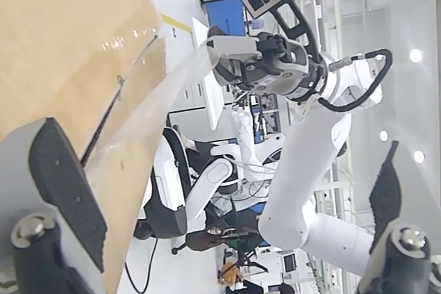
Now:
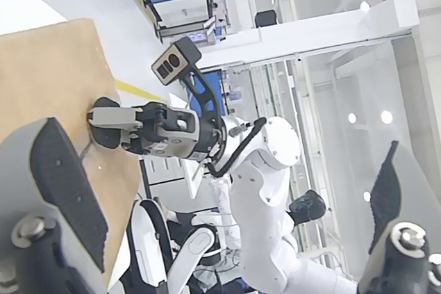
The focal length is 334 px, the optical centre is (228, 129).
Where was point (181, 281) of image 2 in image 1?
[198, 207]
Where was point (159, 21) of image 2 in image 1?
out of view
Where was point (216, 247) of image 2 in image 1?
[233, 177]
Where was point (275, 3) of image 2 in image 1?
out of view
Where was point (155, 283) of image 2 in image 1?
[173, 207]
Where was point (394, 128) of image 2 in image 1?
[422, 67]
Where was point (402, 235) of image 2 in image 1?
on the gripper
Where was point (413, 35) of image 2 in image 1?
out of view
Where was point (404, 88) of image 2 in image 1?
out of view
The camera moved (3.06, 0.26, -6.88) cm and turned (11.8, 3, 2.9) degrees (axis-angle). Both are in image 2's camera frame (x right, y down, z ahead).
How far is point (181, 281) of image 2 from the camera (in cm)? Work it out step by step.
In image 1: (198, 207)
Lens distortion: small
With the camera's turn undone = (198, 207) rotated by (-11.8, -3, -2.9) degrees = (183, 287)
Disparity in y = 287 − 281 = 6 px, too small to triangulate
Estimated depth ≈ 211.9 cm
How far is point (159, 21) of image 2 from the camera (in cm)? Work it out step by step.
In image 1: out of view, so can't triangulate
Estimated depth ≈ 616.2 cm
